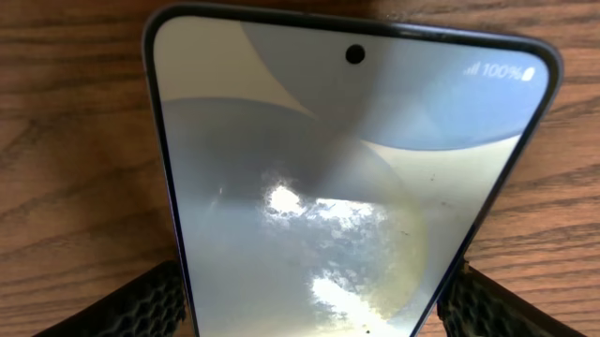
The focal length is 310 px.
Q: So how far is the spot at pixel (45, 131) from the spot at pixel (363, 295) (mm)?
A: about 94 millimetres
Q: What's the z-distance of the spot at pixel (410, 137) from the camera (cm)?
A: about 6.3 centimetres
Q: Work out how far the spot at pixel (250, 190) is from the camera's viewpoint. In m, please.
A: about 0.071 metres
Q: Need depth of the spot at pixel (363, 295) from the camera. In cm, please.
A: about 9.0 centimetres
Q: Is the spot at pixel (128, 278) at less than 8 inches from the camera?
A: yep
